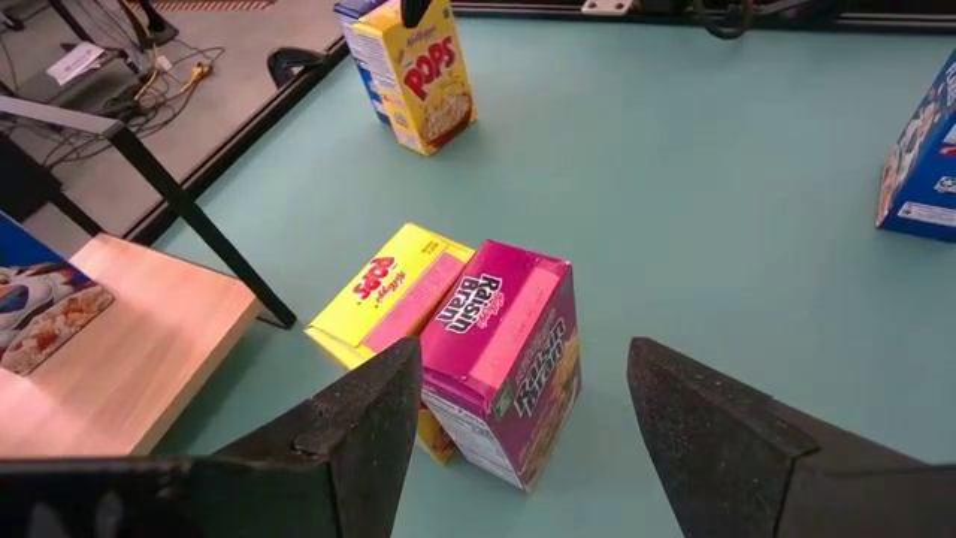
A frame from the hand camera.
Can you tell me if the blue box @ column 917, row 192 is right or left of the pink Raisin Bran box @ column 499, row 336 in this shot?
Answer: right
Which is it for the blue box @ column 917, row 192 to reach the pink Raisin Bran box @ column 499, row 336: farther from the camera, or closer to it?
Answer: closer
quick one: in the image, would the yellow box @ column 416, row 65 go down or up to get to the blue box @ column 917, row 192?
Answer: down
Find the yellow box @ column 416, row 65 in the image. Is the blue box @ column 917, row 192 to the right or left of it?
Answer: right
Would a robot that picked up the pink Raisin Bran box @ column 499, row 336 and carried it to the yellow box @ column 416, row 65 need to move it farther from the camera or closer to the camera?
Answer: farther
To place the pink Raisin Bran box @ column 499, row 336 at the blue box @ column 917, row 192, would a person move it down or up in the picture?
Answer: up
